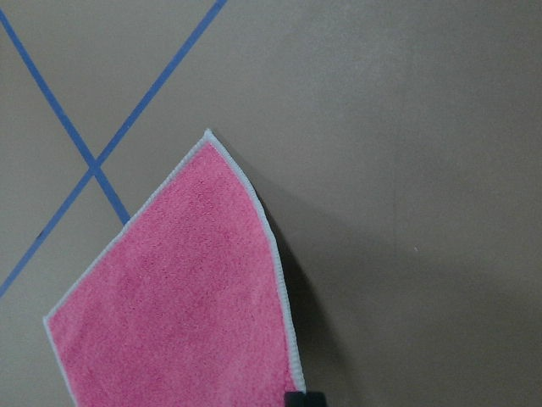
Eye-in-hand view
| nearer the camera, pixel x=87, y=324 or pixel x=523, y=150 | pixel x=523, y=150 |
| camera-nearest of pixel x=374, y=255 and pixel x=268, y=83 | pixel x=374, y=255 |
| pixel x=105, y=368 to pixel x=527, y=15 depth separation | 9.8 cm |
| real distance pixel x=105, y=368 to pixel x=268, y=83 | 26.3 cm |
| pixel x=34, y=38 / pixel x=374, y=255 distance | 47.1 cm |
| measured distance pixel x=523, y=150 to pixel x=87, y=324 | 34.7 cm |
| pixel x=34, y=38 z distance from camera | 46.3 cm |
